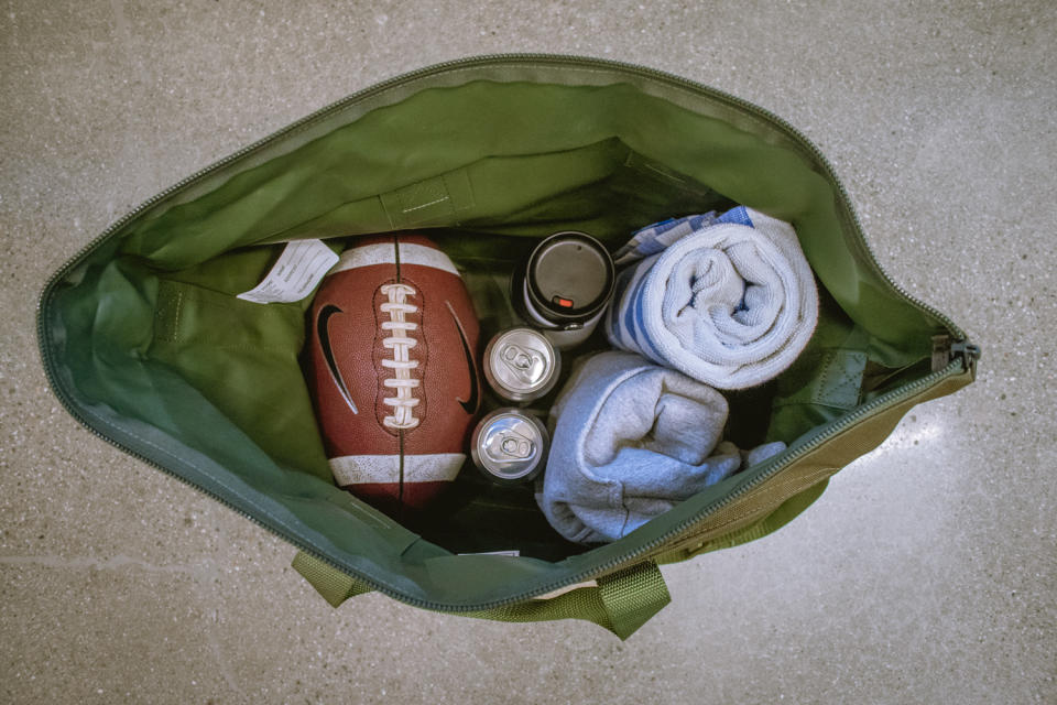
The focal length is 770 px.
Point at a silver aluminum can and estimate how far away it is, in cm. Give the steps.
Position in the image: (510, 446)
Opposite edges: (473, 434), (546, 458)
Span in the image = √((546 − 473)² + (458 − 434)²) = 77 px
True span ≈ 7.2 cm
Distance from the camera = focal length × true span ÷ span in the image = 770 × 7.2 ÷ 77 = 72.0 cm
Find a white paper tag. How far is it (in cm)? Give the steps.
Position in the image: (294, 273)
Opposite edges: (253, 302), (329, 248)
Span in the image = √((329 − 253)² + (302 − 248)²) = 93 px
True span ≈ 8.1 cm
Distance from the camera = focal length × true span ÷ span in the image = 770 × 8.1 ÷ 93 = 67.1 cm
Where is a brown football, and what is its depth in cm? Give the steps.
Position in the image: (393, 369)
Opposite edges: (391, 235), (398, 517)
Span in the image = √((398 − 391)² + (517 − 235)²) = 282 px
True span ≈ 25.5 cm
Distance from the camera = focal length × true span ÷ span in the image = 770 × 25.5 ÷ 282 = 69.6 cm
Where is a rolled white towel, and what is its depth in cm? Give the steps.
Position in the image: (716, 296)
Opposite edges: (614, 294), (817, 301)
Span in the image = √((817 − 614)² + (301 − 294)²) = 203 px
True span ≈ 16.1 cm
Distance from the camera = focal length × true span ÷ span in the image = 770 × 16.1 ÷ 203 = 61.1 cm
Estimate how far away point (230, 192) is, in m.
0.567
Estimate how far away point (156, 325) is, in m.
0.596
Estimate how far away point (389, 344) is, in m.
0.676
